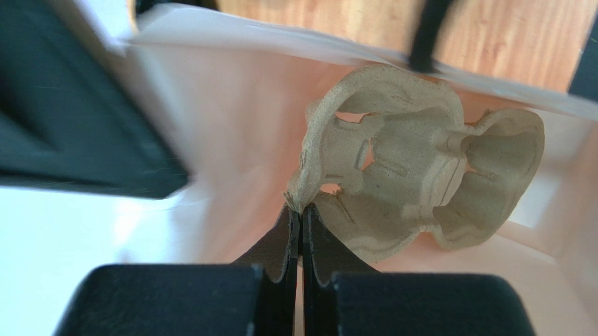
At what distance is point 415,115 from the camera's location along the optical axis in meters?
0.151

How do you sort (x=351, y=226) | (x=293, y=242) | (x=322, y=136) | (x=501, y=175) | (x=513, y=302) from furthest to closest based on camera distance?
(x=501, y=175) → (x=351, y=226) → (x=322, y=136) → (x=293, y=242) → (x=513, y=302)

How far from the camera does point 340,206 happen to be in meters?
0.161

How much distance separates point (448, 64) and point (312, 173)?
9.56 inches

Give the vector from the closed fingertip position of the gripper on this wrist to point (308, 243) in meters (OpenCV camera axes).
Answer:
(0.002, 0.003, -0.057)

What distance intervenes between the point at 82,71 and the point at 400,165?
13.9 centimetres

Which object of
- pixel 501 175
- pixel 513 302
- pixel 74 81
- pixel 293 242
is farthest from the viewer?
pixel 501 175

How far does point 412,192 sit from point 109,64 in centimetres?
14.2

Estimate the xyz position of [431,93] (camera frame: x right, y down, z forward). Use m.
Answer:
(0.056, -0.034, 0.131)

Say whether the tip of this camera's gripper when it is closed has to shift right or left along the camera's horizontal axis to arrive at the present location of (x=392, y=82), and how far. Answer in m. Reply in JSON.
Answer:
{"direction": "right", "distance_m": 0.037}

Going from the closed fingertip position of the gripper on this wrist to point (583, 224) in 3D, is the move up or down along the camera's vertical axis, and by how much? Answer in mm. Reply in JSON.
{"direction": "down", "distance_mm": 28}

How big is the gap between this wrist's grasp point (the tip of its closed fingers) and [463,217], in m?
0.106

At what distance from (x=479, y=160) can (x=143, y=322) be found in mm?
191

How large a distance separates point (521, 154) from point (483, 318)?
170mm

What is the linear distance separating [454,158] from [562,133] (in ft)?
0.626

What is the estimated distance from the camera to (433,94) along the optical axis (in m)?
0.131

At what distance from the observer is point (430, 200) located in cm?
16.0

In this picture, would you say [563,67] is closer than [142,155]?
No

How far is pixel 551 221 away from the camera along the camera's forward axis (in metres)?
0.283

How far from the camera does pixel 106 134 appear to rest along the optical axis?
0.251 ft

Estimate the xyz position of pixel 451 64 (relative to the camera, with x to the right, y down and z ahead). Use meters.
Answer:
(0.145, -0.104, 0.295)

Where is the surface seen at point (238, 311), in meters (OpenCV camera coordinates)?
(-0.006, 0.014, 0.030)

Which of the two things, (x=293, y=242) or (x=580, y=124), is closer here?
(x=293, y=242)

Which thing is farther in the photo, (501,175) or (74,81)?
(501,175)

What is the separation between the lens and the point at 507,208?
0.570 ft

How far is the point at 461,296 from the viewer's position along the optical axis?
0.031 meters

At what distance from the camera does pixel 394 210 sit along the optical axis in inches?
6.49
